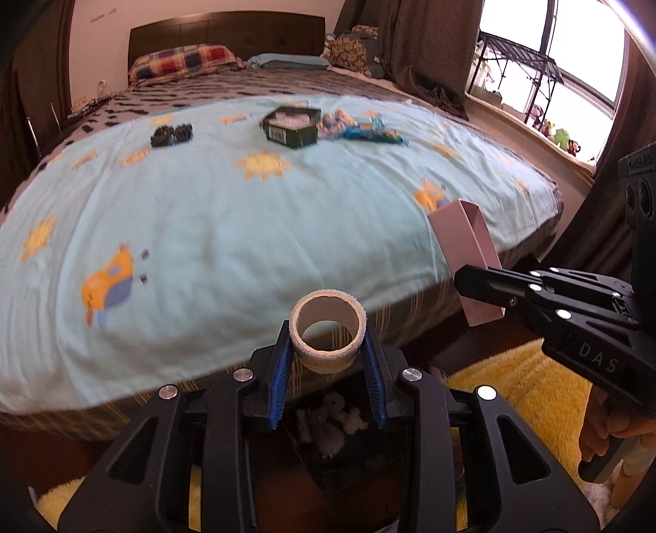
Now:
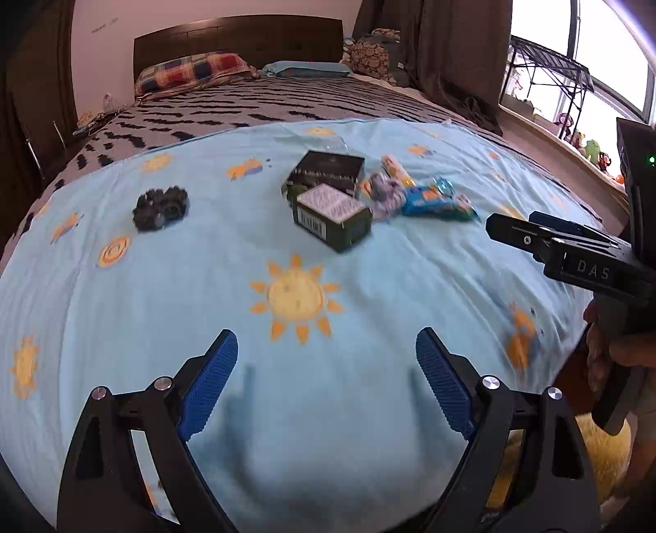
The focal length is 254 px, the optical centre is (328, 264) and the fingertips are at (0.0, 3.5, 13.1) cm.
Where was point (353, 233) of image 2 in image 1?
[304, 139]
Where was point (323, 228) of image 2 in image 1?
[284, 135]
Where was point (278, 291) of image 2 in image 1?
[252, 162]
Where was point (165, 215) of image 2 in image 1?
[177, 136]
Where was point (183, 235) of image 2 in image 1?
[189, 147]
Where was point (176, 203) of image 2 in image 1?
[184, 131]
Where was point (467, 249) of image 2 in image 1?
[391, 155]
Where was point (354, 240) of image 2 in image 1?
[304, 143]
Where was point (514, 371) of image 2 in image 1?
[421, 208]
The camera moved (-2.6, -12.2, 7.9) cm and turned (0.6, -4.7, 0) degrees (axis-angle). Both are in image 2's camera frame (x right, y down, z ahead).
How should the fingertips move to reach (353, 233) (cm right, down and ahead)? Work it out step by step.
In image 1: (304, 139)
Lens distortion: too large to triangulate
Estimated depth ≈ 19.7 cm
Right of the camera = (x − centre x) × depth ÷ focal length = (353 − 328) × 19.7 ÷ 254 = 1.9 cm
Down from the camera = (y − centre y) × depth ÷ focal length = (233 − 264) × 19.7 ÷ 254 = -2.4 cm
From the fingertips = (right, down, depth) − fingertips = (1.9, -2.4, 19.7) − (0.0, 3.5, 13.1) = (1.9, -5.9, 6.6) cm
If I closed now, would that point be between the fingertips? no
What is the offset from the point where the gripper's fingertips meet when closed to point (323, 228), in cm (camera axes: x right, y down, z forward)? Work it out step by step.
In image 1: (284, 135)
Lens distortion: too large to triangulate
Estimated depth ≈ 19.7 cm
Right of the camera = (x − centre x) × depth ÷ focal length = (323 − 328) × 19.7 ÷ 254 = -0.4 cm
Down from the camera = (y − centre y) × depth ÷ focal length = (228 − 264) × 19.7 ÷ 254 = -2.8 cm
From the fingertips = (right, down, depth) − fingertips = (-0.4, -2.8, 19.7) − (0.0, 3.5, 13.1) = (-0.4, -6.3, 6.6) cm
If I closed now, would that point be between the fingertips? no
